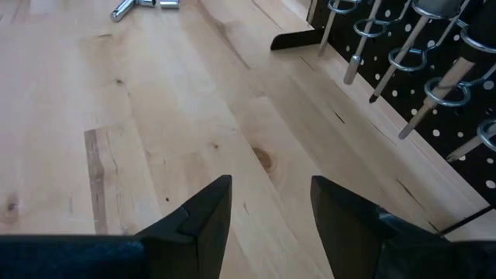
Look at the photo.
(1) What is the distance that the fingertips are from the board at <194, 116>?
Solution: That's about 15.2cm.
